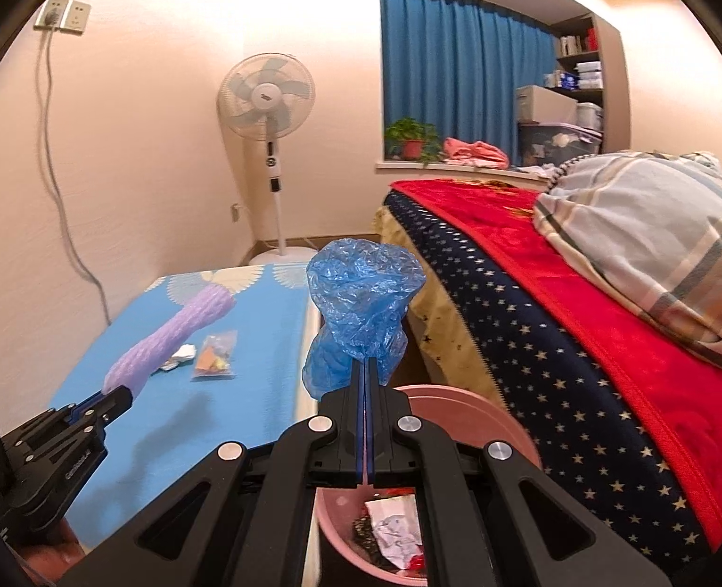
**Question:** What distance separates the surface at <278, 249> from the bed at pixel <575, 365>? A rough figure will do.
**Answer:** 1.54 m

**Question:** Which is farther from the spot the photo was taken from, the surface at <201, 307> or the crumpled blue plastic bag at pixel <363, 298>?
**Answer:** the surface at <201, 307>

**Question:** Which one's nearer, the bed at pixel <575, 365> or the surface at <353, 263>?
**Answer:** the surface at <353, 263>

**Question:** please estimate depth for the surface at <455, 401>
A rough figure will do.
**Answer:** 0.34 m

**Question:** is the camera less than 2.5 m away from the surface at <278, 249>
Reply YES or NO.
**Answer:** YES

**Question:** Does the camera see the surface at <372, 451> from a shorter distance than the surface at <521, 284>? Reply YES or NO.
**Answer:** YES

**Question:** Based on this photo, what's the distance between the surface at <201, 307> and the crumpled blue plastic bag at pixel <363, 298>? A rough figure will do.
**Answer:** 0.15 m

